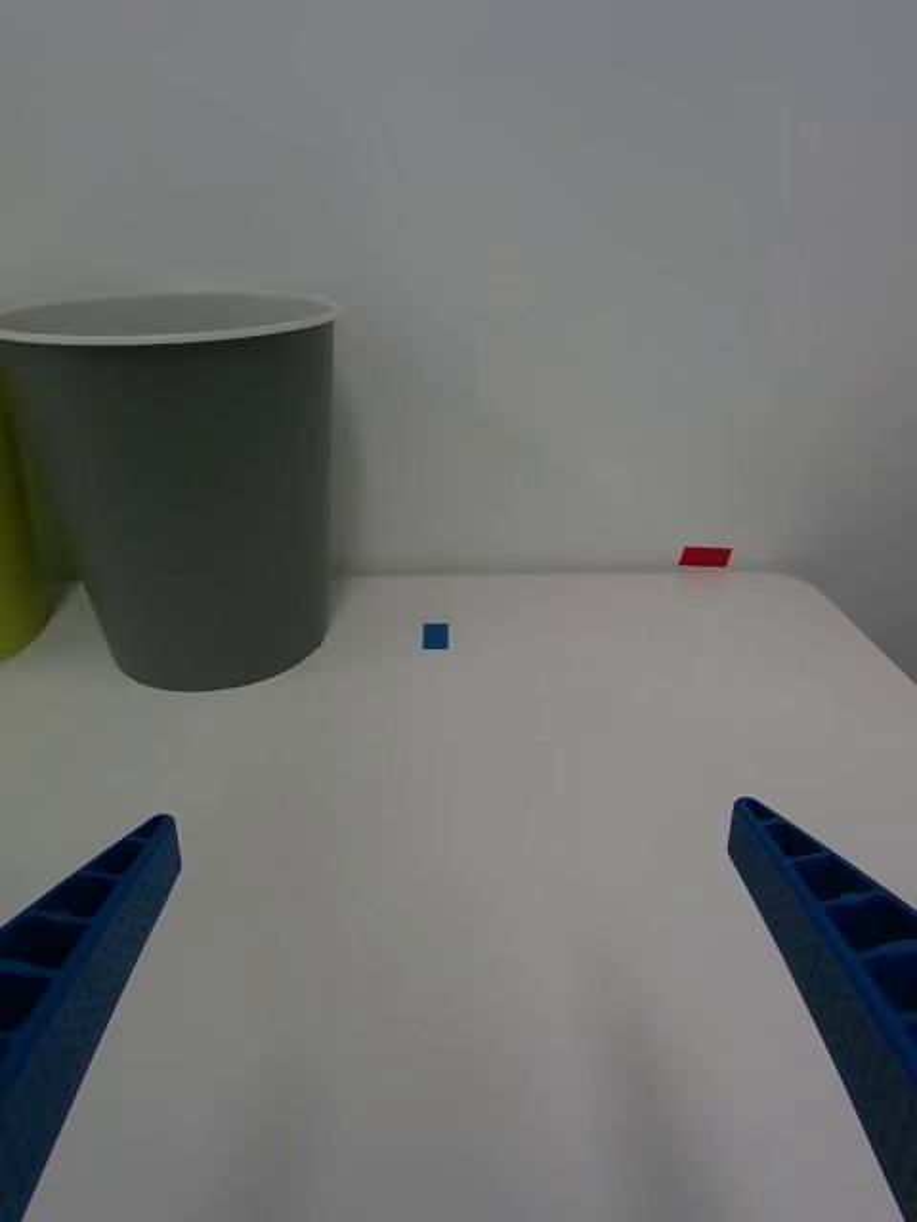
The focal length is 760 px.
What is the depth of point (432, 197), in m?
0.51
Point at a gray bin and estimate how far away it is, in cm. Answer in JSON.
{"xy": [190, 478], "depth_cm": 43.4}
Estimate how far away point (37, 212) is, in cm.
54.5
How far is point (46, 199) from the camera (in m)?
0.54
